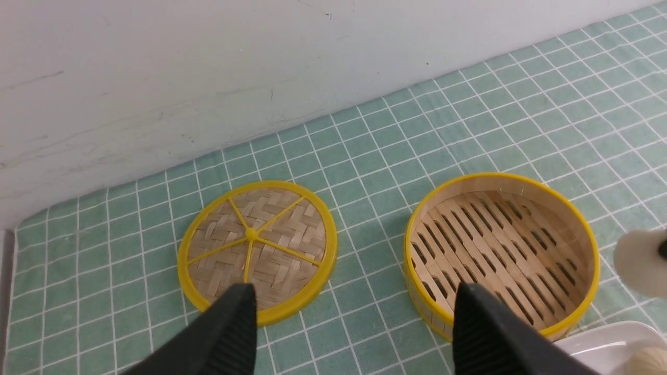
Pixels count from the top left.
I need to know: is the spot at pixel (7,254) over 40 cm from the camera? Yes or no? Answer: Yes.
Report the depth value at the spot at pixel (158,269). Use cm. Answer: 67.6
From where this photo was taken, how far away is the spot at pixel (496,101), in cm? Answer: 79.9
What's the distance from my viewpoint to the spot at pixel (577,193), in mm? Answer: 672
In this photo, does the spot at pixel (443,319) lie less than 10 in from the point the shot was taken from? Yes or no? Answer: No.
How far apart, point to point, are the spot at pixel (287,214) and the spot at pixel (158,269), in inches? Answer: 7.9
